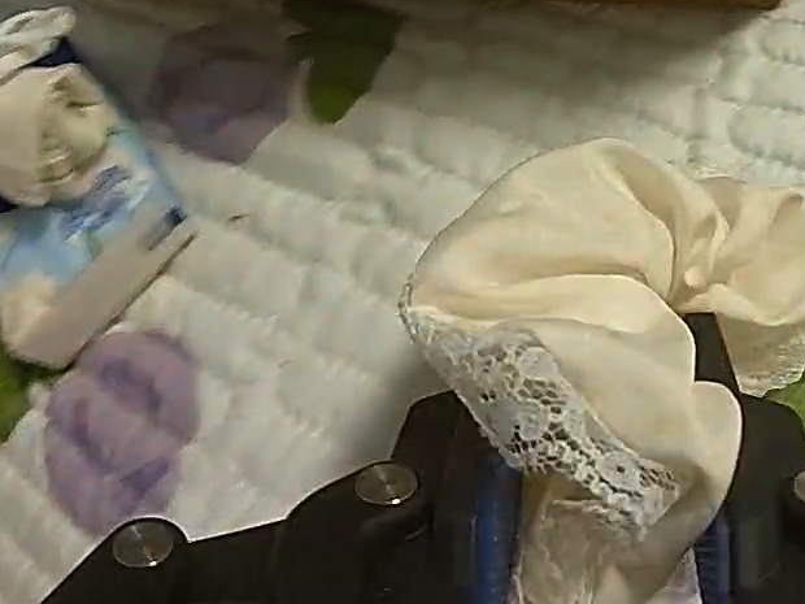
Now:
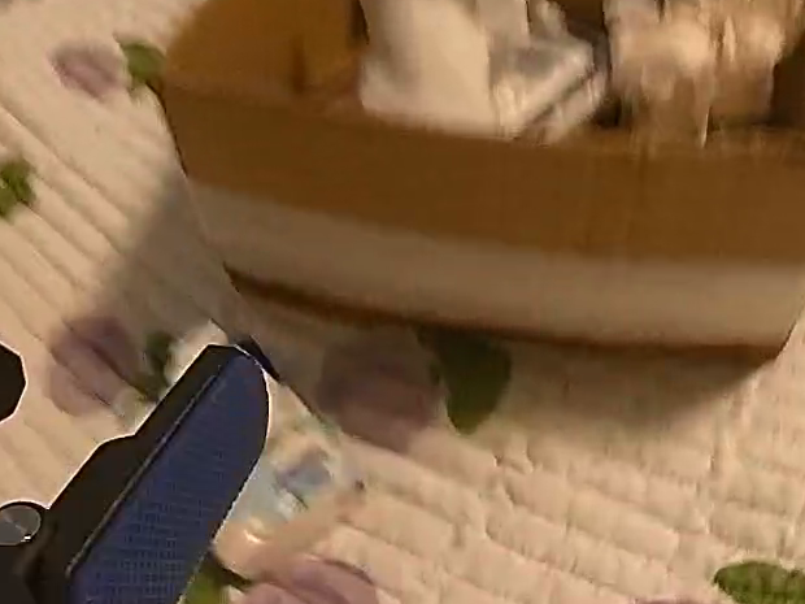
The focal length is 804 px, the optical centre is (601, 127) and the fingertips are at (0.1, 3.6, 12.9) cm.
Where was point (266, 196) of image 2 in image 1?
out of view
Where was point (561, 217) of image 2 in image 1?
out of view
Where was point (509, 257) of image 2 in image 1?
out of view
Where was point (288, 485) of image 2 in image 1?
[80, 225]
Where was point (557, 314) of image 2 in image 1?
out of view
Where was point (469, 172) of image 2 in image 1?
out of view
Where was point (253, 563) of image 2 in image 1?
[41, 341]
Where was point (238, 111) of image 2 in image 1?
out of view
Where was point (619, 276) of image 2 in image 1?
out of view
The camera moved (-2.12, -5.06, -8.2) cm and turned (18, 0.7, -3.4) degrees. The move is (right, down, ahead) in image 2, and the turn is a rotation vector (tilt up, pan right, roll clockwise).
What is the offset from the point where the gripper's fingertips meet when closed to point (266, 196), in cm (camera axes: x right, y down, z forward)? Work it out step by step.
In image 1: out of view, so can't triangulate
Depth by eye ≈ 23.3 cm
Right of the camera ≈ -10.4 cm
Down from the camera ≈ 2.2 cm
Offset = (right, down, depth) - fingertips = (-10.4, 2.2, 23.3) - (0.1, 3.6, 12.9) = (-10.5, -1.4, 10.4) cm
Would closing now pinch that exact spot? no
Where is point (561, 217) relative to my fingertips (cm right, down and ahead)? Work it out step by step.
In image 1: out of view, so can't triangulate
Depth by eye ≈ 22.4 cm
Right of the camera = (x - centre x) * depth / focal length = (561 - 601) * 22.4 / 804 = -1.1 cm
Down from the camera = (y - centre y) * depth / focal length = (217 - 127) * 22.4 / 804 = 2.5 cm
Offset = (right, down, depth) - fingertips = (-1.1, 2.5, 22.4) - (0.1, 3.6, 12.9) = (-1.2, -1.1, 9.5) cm
Would closing now pinch that exact spot? no
